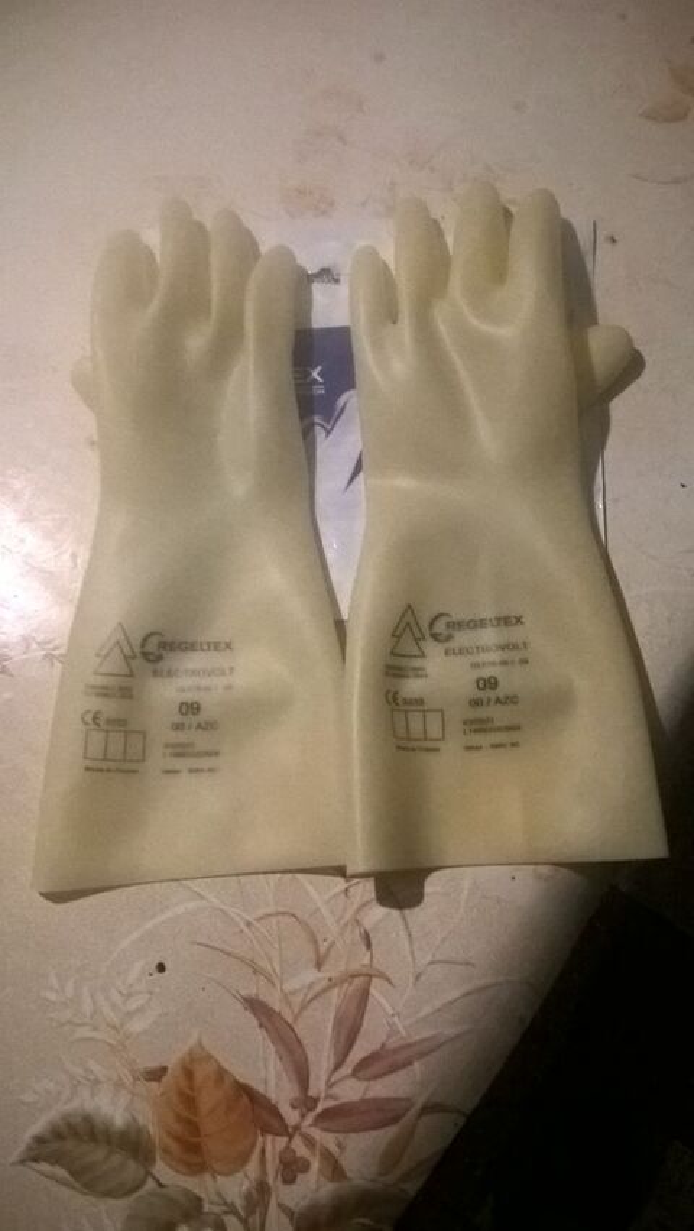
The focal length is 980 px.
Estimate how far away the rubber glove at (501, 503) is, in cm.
49.7
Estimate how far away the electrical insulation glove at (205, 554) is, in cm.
49.5
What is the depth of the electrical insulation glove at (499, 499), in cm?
49.7
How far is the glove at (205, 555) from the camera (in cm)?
49.5
